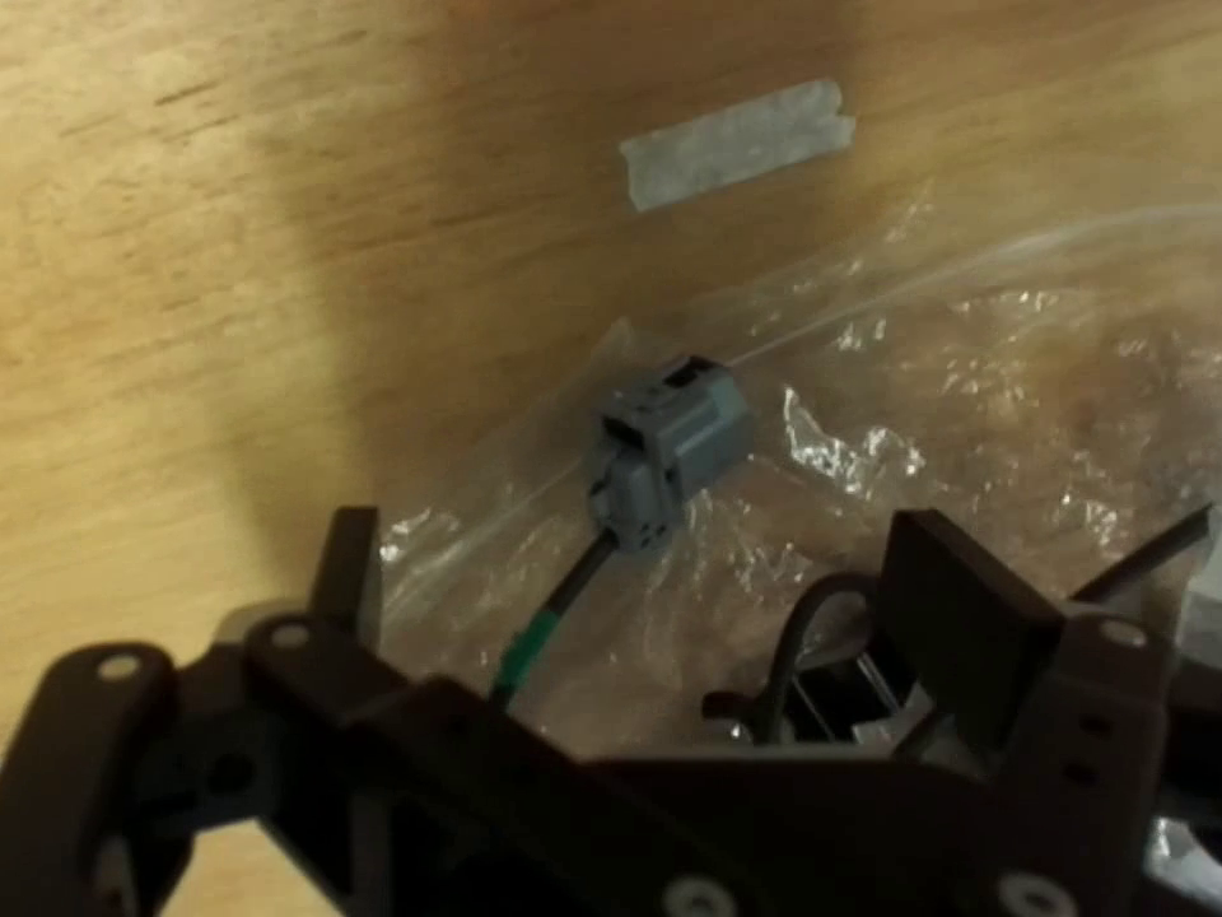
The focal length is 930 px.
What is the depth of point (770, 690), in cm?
20.3
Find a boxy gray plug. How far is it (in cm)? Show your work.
Pixel: (675, 418)
Opposite edges: (593, 515), (728, 372)
Apparent size = sqrt((728 - 593)**2 + (515 - 372)**2) = 197 px
Real size ~ 3.8 cm
Depth = focal length * real size / apparent size = 930 * 3.8 / 197 = 17.9 cm
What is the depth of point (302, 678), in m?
0.11
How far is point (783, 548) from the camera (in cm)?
20.0
